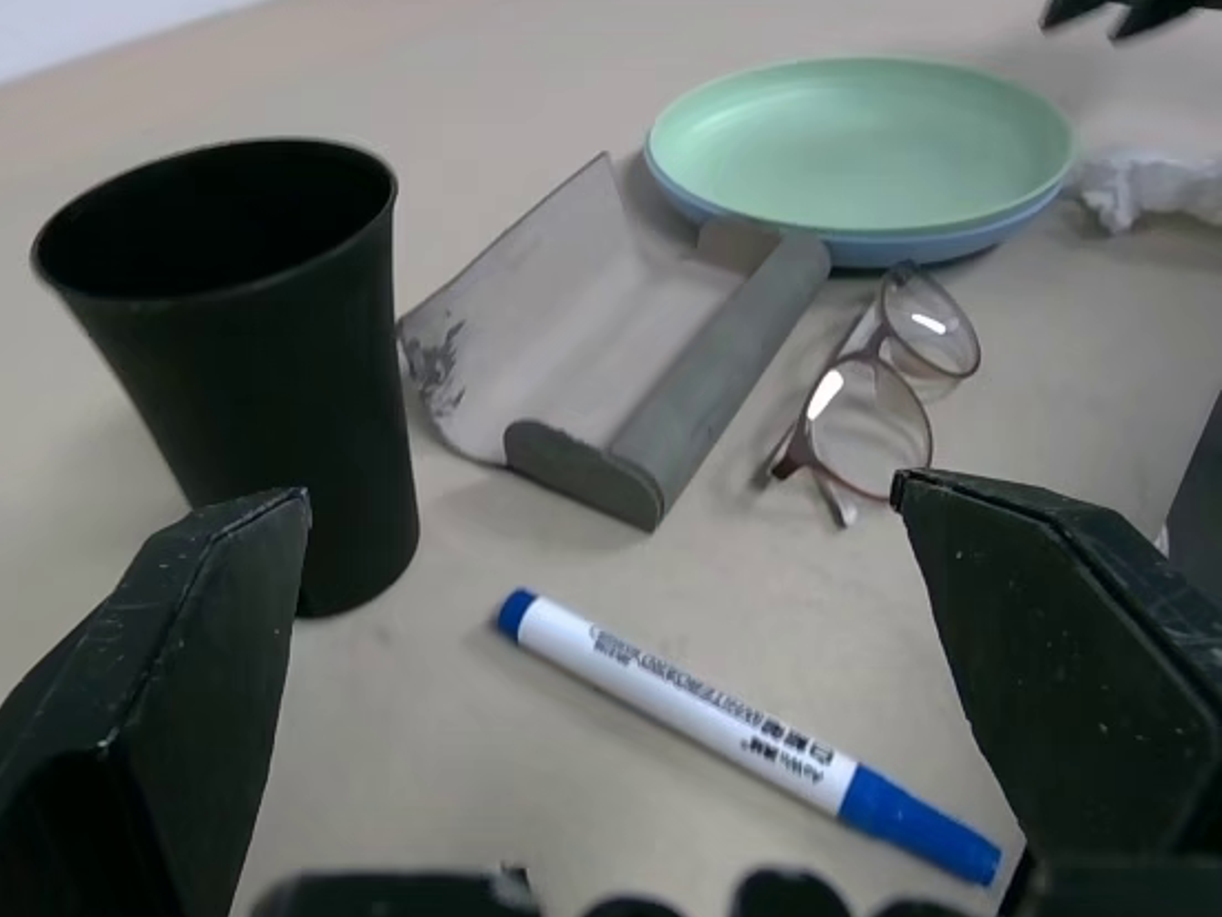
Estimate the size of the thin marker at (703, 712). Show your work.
True size ≈ 12.4 cm
Edges: (503, 605), (996, 869)
Size in pixels = sqrt((996 - 503)^2 + (869 - 605)^2) = 559 px
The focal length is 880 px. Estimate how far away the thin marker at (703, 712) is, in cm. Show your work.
Depth = focal length * true size / size in pixels = 880 * 12.4 / 559 = 19.5 cm
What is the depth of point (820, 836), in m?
0.19
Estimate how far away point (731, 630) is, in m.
0.23
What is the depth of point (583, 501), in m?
0.27
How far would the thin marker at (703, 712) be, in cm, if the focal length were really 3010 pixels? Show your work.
Depth = focal length * true size / size in pixels = 3010 * 12.4 / 559 = 66.8 cm
